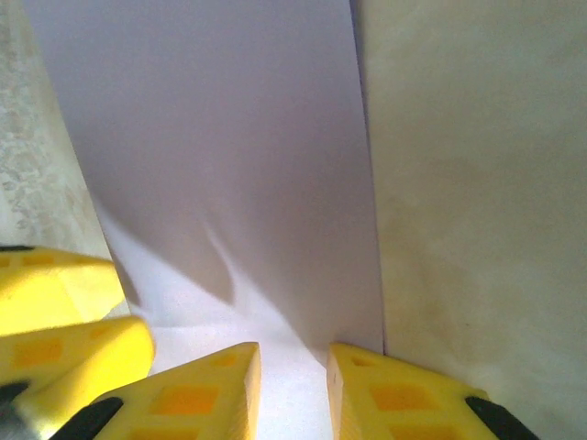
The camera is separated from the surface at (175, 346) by 13.6 centimeters.
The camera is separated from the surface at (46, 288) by 12.7 centimeters.
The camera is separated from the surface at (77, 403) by 8.3 centimeters.
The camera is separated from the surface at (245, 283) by 10.5 centimeters.
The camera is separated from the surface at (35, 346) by 8.9 centimeters.
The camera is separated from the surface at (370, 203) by 7.2 centimeters.
